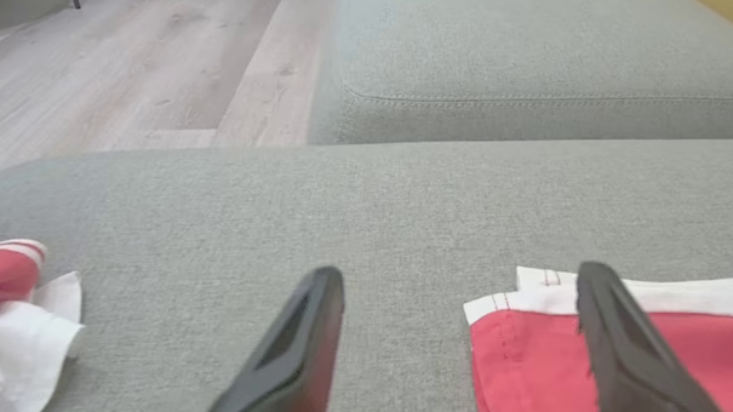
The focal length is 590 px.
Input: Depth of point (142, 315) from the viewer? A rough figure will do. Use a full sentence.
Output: In camera coordinates, point (142, 315) has a depth of 11 in.
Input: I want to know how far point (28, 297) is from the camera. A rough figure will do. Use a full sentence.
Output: The distance from the camera to point (28, 297) is 11 in.
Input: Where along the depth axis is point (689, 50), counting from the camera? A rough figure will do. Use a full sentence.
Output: From the viewpoint of this photo, point (689, 50) is 24 in away.
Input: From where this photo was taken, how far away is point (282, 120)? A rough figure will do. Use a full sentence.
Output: The camera is separated from point (282, 120) by 53 in.
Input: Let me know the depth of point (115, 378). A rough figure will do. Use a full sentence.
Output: Along the camera's viewing axis, point (115, 378) is 10 in out.
